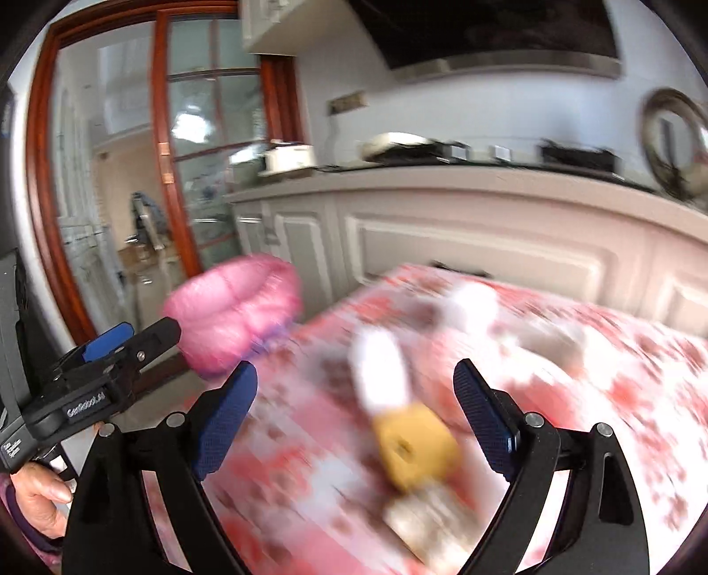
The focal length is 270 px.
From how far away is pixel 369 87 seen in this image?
1032 millimetres

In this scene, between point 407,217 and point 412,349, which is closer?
point 412,349

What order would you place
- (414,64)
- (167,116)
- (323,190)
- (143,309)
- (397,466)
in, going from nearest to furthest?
(397,466)
(323,190)
(414,64)
(167,116)
(143,309)

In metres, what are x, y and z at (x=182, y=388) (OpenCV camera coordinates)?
(-0.901, 0.498, 1.147)

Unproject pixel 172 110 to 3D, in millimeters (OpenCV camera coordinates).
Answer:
(-969, -960, 950)

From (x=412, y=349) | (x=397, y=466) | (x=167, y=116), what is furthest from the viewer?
(x=167, y=116)

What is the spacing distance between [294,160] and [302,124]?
0.434m

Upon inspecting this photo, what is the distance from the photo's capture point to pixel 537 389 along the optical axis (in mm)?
179

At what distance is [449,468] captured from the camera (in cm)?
16.3

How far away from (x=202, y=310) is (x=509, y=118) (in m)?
1.115

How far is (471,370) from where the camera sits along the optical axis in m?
0.099

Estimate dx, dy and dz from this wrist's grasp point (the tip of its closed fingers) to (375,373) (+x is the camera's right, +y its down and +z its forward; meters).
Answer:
(0.014, 0.029, 0.085)

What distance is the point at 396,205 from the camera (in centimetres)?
58.0

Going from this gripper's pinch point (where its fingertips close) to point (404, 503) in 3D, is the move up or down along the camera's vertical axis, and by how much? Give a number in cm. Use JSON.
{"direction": "down", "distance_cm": 10.6}

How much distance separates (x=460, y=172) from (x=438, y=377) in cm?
36.8

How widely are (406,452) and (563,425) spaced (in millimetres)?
121

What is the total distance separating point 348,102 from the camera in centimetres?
114.9

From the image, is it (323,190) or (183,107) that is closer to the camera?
(323,190)

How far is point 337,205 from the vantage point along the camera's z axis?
70.9cm

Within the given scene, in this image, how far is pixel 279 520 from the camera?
15.8 centimetres

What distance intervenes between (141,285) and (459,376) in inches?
162.31

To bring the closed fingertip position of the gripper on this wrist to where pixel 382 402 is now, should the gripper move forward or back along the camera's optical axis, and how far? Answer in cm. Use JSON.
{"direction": "forward", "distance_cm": 9.6}

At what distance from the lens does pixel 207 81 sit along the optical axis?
101.1 centimetres

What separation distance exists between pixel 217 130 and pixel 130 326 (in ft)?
4.833

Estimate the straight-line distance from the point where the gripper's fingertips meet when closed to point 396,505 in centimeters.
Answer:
11.2

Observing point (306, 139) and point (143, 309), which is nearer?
point (306, 139)

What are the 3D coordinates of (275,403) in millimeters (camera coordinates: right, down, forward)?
(-92, 126, 283)
